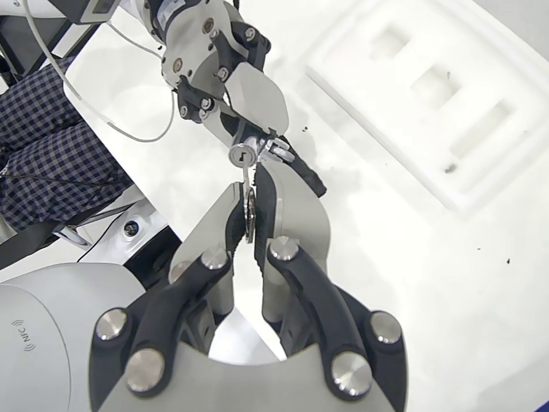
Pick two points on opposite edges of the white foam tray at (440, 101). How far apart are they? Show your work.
True size ≈ 31.4 cm
Edges: (357, 5), (522, 161)
Apparent size = √((522 - 357)² + (161 - 5)²) = 227 px
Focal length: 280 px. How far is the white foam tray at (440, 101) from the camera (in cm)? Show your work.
Depth = focal length × true size / apparent size = 280 × 31.4 / 227 = 38.7 cm
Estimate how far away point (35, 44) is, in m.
0.825
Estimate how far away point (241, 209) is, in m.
0.112
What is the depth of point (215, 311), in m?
0.085
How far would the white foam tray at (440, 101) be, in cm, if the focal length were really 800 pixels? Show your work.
Depth = focal length × true size / apparent size = 800 × 31.4 / 227 = 110.7 cm
